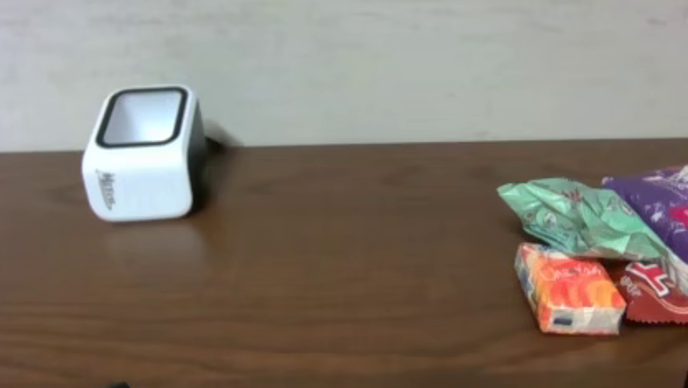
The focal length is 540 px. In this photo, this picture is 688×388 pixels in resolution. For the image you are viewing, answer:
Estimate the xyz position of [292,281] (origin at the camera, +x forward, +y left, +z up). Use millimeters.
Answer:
(401, 37, -65)

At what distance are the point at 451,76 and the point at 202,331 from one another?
1.213 ft

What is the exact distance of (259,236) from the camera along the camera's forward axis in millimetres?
460

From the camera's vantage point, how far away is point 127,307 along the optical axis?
15.27 inches

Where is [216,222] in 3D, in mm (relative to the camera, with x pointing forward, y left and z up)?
(485, 110, -25)

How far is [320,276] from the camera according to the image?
1.327 ft

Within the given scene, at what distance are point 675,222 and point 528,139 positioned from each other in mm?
275

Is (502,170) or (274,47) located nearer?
(502,170)

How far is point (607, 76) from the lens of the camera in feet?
1.844

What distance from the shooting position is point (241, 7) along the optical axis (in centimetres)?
56.0

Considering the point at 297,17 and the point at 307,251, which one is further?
the point at 297,17

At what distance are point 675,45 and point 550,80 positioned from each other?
13.5 centimetres

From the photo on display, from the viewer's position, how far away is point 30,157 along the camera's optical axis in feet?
2.087

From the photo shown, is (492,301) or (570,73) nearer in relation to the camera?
(492,301)

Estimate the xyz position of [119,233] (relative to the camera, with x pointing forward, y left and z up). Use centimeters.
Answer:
(47.8, 19.1, -3.5)

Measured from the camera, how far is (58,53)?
597 millimetres

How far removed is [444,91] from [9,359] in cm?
45.0

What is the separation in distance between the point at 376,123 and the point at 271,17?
0.154 metres

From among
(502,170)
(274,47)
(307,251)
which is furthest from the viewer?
(274,47)

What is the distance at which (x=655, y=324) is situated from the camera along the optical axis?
0.330m

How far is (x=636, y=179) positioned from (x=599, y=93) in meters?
0.203

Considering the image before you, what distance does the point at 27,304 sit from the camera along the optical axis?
401mm

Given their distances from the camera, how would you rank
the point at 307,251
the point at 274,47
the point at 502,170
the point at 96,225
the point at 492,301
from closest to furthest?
the point at 492,301
the point at 307,251
the point at 96,225
the point at 502,170
the point at 274,47
